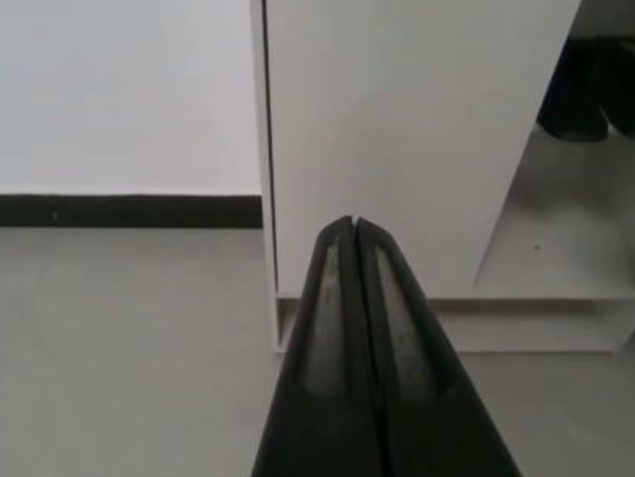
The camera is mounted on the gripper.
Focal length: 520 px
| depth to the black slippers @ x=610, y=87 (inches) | 23 |
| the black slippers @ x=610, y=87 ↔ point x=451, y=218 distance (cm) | 23 |
